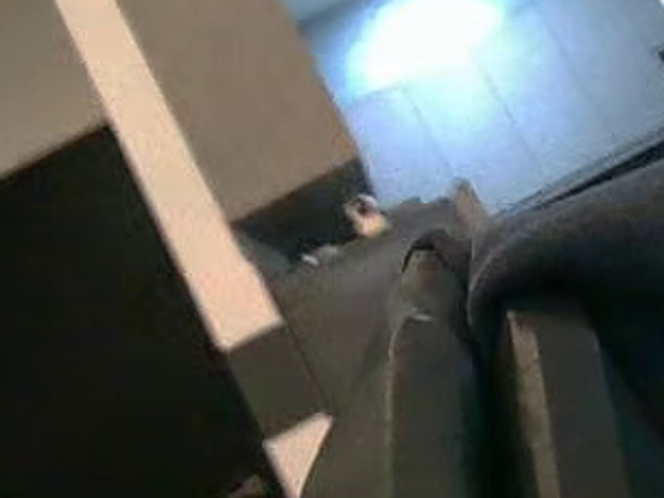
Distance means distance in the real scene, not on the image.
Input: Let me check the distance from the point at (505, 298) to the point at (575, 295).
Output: roughly 0.7 cm
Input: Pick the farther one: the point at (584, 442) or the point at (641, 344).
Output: That would be the point at (641, 344).
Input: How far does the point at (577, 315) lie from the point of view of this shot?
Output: Estimated at 8.7 cm.
